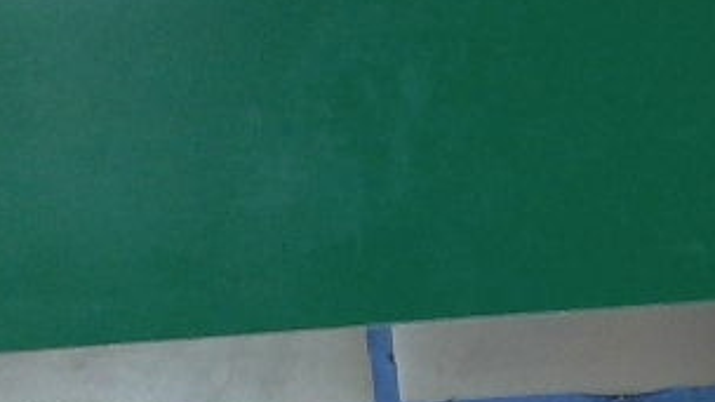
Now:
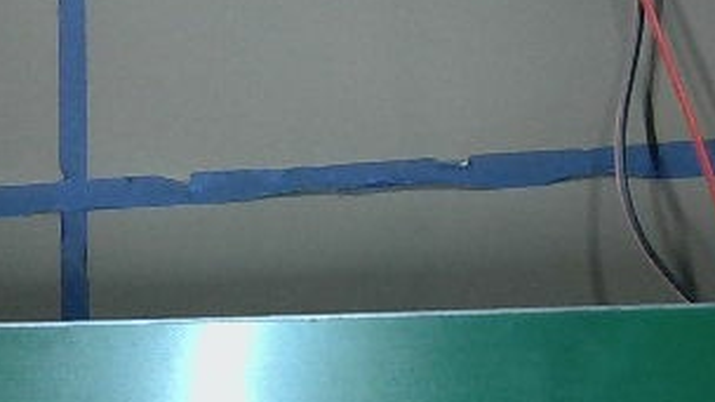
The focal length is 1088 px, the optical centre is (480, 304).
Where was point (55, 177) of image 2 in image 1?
out of view
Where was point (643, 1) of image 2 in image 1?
out of view
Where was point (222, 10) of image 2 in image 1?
out of view
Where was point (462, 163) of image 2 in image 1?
out of view
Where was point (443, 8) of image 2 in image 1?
out of view
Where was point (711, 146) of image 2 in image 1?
out of view
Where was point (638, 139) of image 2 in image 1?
out of view
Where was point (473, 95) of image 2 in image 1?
out of view
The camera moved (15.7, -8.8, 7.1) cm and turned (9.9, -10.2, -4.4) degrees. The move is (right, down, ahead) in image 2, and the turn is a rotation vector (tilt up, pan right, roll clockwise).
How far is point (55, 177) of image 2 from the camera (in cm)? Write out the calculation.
Match in image 1: out of view, so can't triangulate
Estimated depth ≈ 34.9 cm
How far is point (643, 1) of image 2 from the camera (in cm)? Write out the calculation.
Match in image 1: out of view, so can't triangulate
Estimated depth ≈ 29.2 cm
